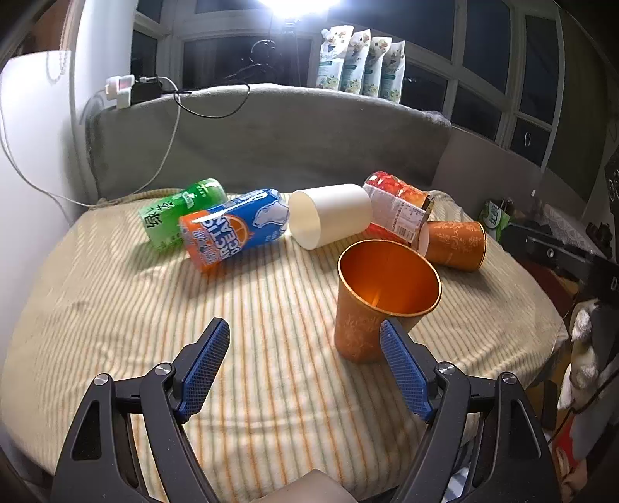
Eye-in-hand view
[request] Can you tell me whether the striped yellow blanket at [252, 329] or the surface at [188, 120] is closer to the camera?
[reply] The nearer one is the striped yellow blanket at [252, 329].
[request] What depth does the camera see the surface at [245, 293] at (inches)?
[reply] Somewhere near 9.3 inches.
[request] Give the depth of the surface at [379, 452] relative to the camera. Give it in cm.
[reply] Depth: 12.2 centimeters.
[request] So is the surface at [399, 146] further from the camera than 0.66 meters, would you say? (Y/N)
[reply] N
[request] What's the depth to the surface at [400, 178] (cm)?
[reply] It's about 52.6 centimeters away.
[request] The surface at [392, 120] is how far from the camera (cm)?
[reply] Around 42.7 centimeters.
